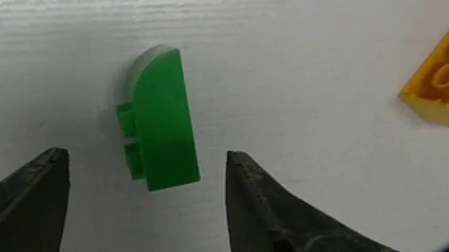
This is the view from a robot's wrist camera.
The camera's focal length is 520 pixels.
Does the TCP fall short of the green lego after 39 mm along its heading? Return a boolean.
False

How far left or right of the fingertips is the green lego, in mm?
Close to 2 mm to the right.

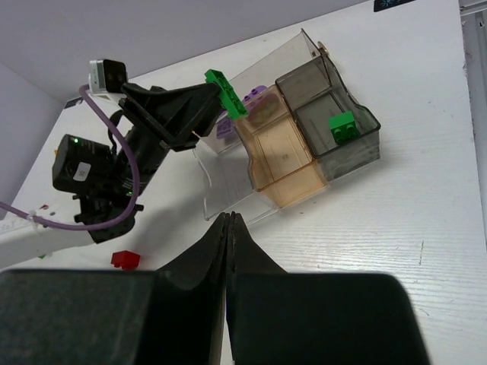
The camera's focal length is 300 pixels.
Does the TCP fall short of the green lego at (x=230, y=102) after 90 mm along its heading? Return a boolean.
True

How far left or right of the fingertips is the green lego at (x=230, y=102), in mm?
Close to 10 mm to the left.

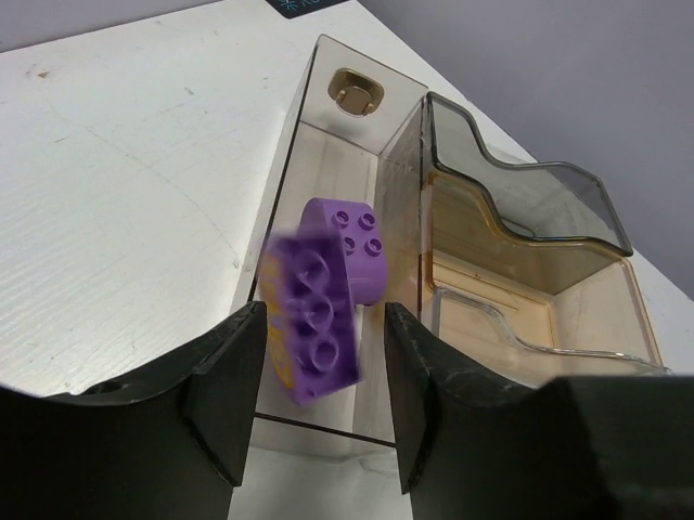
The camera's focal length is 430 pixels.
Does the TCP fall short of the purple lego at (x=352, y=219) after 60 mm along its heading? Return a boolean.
True

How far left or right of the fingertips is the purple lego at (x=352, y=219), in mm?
Close to 12 mm to the right.

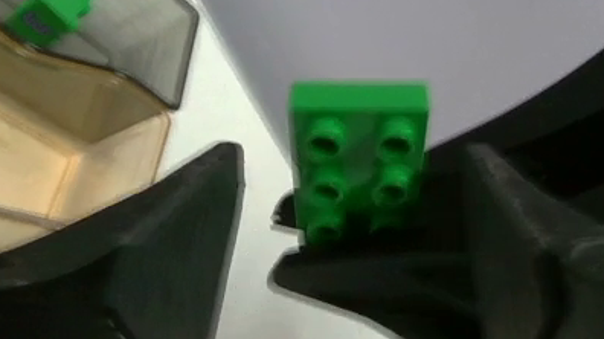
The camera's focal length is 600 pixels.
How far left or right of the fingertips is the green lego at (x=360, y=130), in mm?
Close to 3 mm to the right.

